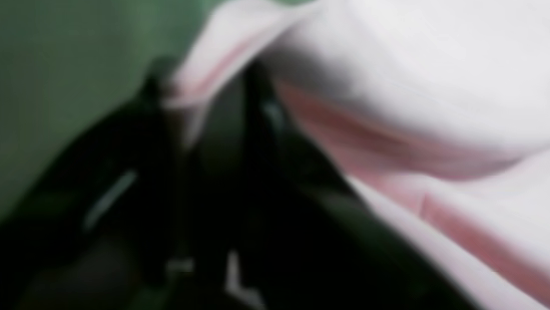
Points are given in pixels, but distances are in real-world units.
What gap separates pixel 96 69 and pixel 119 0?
1.52 inches

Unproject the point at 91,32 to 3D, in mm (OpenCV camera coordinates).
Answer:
(-88, -59, 250)

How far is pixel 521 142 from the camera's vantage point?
13.94 inches

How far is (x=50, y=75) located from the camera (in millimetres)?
238

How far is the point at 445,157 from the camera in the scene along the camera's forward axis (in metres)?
0.318

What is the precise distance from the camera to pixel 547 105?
37.9cm

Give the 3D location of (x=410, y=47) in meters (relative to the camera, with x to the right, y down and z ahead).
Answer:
(0.077, -0.064, 0.332)

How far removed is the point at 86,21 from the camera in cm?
25.0

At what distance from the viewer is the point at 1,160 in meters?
0.222

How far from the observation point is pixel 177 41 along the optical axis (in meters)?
0.269

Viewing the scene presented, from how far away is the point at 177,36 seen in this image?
270mm

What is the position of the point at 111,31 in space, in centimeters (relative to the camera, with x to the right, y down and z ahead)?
(-8.0, -6.0, 25.5)

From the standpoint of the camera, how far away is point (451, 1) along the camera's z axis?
35.5cm
